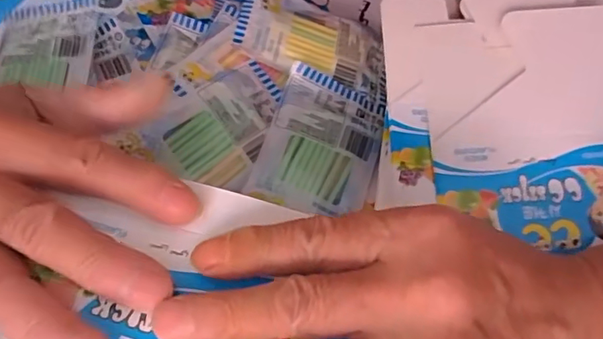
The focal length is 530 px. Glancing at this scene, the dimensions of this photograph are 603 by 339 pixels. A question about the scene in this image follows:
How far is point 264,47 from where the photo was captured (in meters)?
0.309

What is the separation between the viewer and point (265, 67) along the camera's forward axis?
0.309 m

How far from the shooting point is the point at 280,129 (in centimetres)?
29.5

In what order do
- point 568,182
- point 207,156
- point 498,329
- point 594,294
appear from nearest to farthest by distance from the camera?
1. point 498,329
2. point 594,294
3. point 568,182
4. point 207,156

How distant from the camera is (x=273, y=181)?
11.18 inches

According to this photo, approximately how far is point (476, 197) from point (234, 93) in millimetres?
139

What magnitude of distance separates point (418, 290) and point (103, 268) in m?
0.109

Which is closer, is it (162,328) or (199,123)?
(162,328)

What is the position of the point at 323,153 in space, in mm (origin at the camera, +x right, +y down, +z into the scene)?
(12, -9, 296)

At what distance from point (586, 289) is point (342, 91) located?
17.2 centimetres

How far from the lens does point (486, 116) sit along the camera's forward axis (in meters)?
0.259

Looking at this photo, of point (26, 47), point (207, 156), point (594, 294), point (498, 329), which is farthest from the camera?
point (26, 47)

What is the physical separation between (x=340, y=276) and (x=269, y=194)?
0.362ft

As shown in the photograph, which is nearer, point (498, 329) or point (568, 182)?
point (498, 329)

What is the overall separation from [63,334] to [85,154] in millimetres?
67

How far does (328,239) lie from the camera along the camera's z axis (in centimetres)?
18.8

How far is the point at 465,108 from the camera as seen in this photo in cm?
26.1

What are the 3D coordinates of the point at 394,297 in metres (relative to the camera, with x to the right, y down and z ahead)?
(0.030, 0.041, 0.168)

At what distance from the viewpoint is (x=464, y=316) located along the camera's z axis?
0.162 m

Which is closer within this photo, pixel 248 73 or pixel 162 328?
pixel 162 328

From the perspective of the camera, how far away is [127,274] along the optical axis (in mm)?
187

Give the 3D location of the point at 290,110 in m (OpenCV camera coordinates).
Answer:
(-0.006, -0.034, 0.301)

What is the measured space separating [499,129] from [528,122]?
1.5 cm
